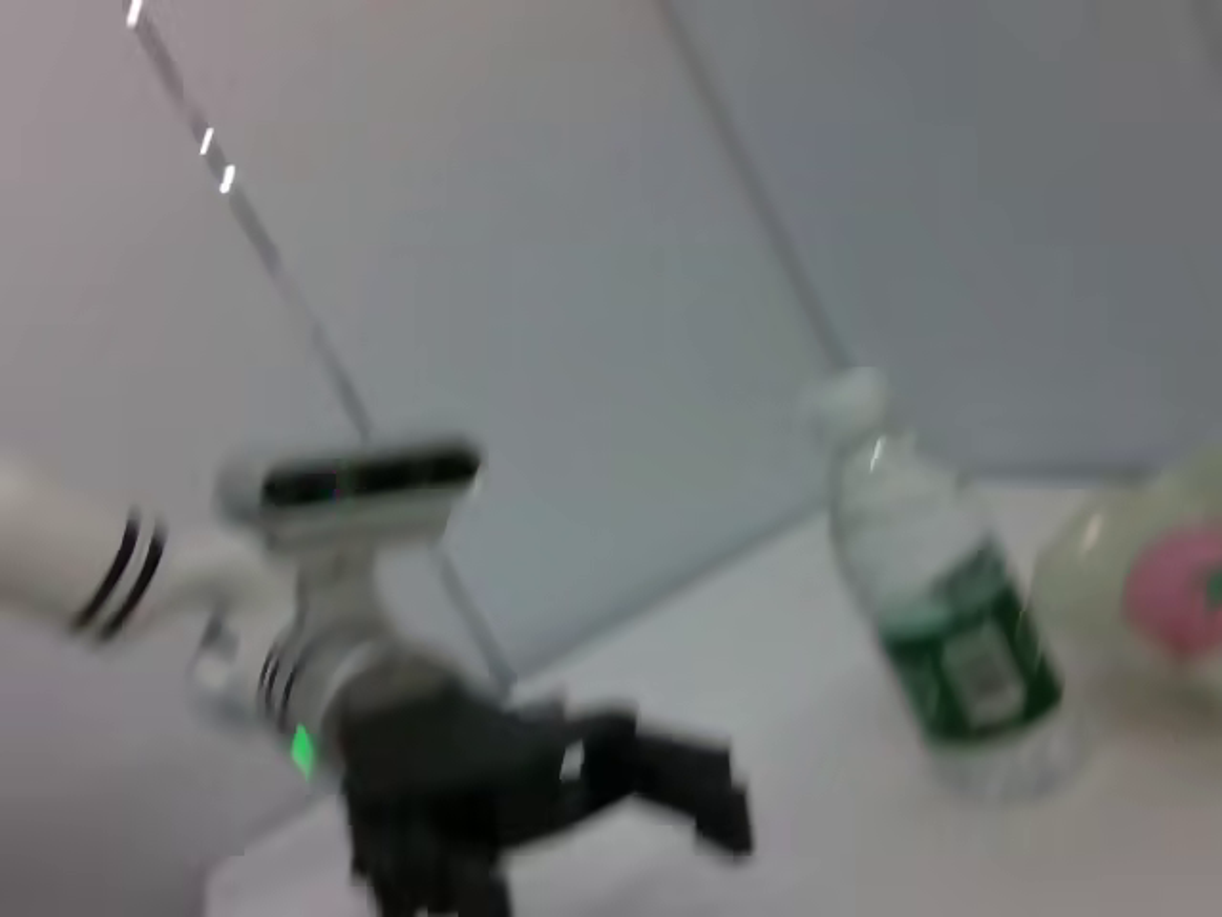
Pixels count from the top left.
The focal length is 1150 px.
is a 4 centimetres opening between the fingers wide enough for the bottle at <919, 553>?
no
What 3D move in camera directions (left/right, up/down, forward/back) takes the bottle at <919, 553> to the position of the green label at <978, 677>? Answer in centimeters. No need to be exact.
right: 2 centimetres, then down: 5 centimetres, then forward: 0 centimetres
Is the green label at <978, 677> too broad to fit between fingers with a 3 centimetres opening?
yes
